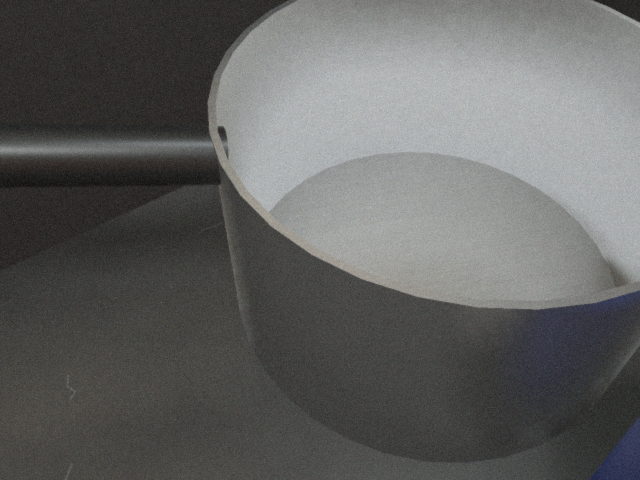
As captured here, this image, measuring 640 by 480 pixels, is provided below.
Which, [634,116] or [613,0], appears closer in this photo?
[634,116]

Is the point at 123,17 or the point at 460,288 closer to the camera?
the point at 460,288

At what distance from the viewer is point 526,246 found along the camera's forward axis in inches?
14.15

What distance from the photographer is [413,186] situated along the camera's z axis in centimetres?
38.8

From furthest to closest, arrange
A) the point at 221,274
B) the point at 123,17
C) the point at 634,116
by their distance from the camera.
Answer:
the point at 123,17
the point at 221,274
the point at 634,116

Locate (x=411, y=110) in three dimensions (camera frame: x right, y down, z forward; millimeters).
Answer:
(52, -73, 385)

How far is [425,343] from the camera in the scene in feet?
0.711

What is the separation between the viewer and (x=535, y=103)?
14.11 inches

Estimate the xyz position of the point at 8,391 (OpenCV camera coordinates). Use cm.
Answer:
(-13.9, 6.8, 30.3)

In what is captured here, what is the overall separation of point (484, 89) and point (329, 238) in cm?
11.7

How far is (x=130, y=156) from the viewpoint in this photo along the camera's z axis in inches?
9.25

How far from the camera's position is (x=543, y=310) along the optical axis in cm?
19.7

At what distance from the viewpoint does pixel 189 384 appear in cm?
30.7

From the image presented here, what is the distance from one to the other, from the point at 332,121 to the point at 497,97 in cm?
9.0

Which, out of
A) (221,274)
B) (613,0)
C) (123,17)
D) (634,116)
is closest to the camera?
(634,116)

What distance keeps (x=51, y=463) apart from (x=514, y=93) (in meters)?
0.286

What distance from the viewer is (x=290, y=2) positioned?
0.306 meters

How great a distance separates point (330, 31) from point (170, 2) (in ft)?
1.045

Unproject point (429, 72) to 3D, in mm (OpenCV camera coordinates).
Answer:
(59, -90, 366)

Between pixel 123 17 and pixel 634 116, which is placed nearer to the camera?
pixel 634 116

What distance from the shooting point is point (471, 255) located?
1.164 ft

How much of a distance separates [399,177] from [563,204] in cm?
9.2

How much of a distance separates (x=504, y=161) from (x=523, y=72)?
0.193 feet
